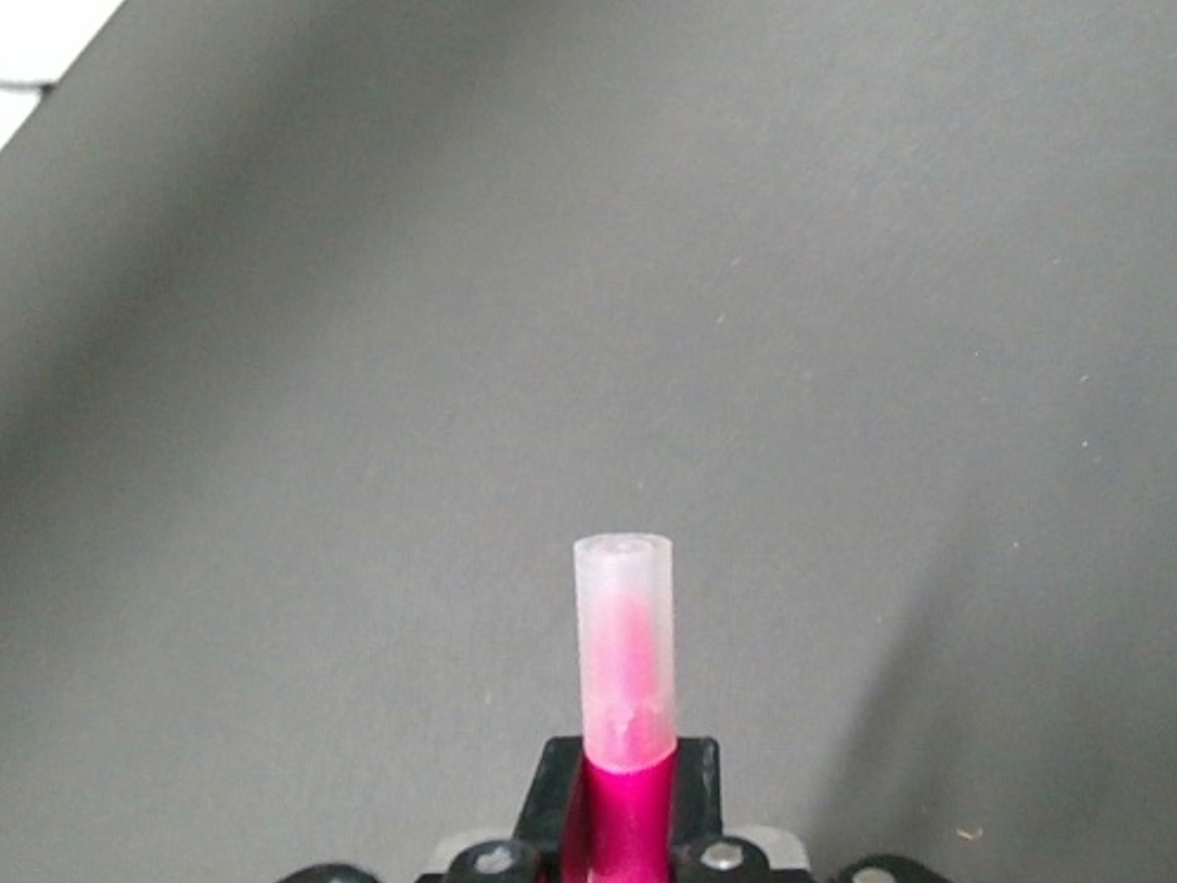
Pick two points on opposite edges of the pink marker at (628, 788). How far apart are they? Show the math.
Real size ≈ 1.3 cm
Edge pixels: (591, 790), (674, 787)
Size in the image = √((674 − 591)² + (790 − 787)²) = 83 px
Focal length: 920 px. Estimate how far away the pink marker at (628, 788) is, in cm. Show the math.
Distance from the camera = focal length × real size / size in the image = 920 × 1.3 / 83 = 14.4 cm
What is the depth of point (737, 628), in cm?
35.7
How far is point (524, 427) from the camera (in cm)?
38.7
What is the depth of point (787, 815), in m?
0.34
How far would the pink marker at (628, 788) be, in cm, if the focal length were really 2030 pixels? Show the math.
Distance from the camera = focal length × real size / size in the image = 2030 × 1.3 / 83 = 31.8 cm
